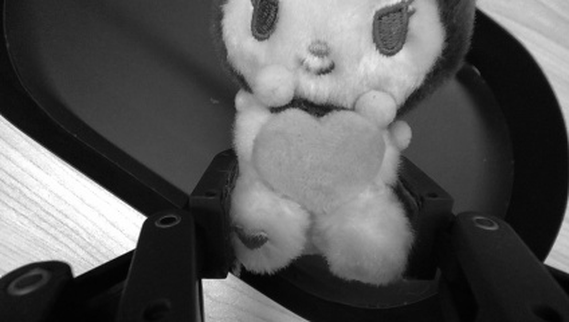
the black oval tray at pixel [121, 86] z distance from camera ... 15.1 centimetres
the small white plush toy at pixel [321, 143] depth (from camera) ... 6.1 centimetres
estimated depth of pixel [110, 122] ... 15.2 centimetres
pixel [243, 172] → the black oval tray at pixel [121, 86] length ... 11.4 centimetres
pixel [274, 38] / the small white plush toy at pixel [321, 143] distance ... 2.4 centimetres
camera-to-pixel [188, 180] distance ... 15.2 centimetres
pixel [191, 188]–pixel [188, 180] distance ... 0.4 centimetres
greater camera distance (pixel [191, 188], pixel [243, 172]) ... pixel [191, 188]
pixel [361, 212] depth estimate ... 6.7 centimetres
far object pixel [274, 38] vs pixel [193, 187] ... pixel [193, 187]
